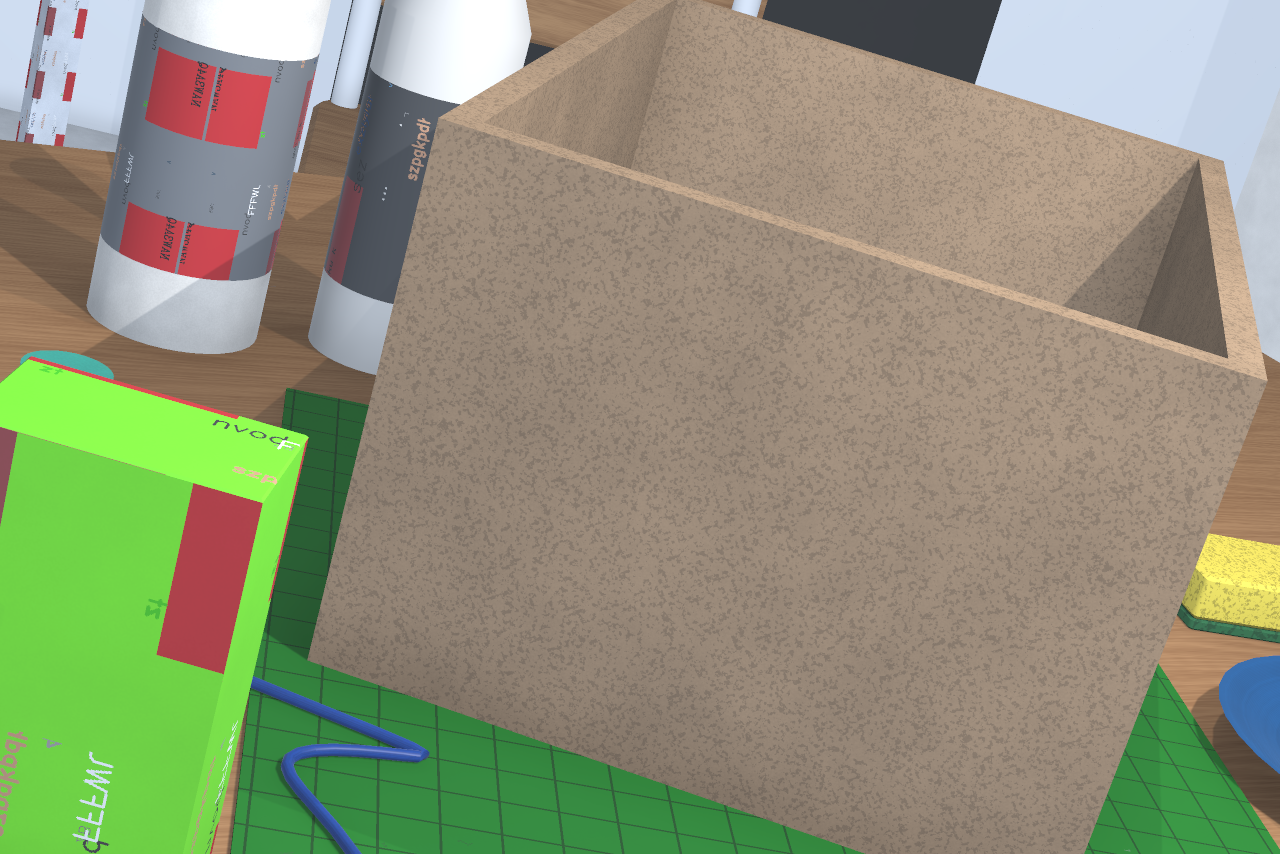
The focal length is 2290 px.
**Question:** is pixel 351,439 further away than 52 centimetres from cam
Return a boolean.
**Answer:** True

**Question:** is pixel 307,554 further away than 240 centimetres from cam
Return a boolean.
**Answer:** False

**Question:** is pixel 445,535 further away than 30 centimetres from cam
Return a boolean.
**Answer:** True

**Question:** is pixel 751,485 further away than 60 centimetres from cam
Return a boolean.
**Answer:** True

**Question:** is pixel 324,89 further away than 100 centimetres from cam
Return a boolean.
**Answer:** True

